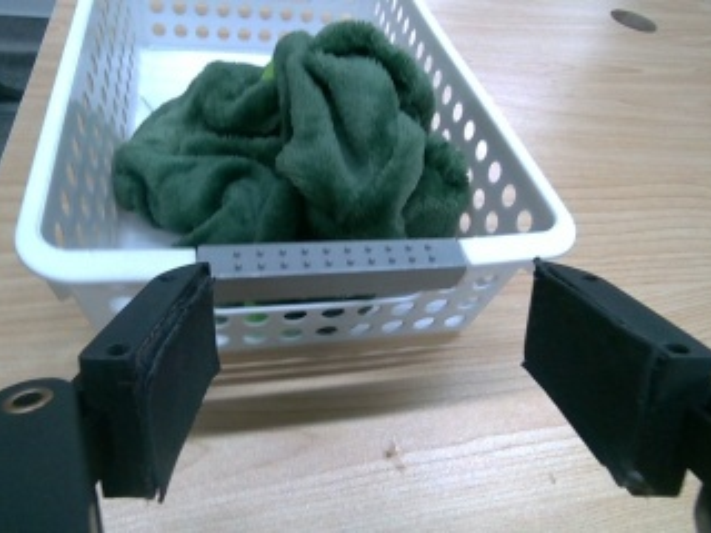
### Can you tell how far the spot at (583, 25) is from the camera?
About 49.3 centimetres.

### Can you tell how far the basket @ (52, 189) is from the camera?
About 13.8 centimetres.

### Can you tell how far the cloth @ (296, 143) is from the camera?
About 16.6 centimetres.

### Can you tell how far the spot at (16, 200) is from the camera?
About 22.1 centimetres.

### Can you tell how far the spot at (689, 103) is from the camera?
About 42.3 centimetres.

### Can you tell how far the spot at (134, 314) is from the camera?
About 7.5 centimetres.

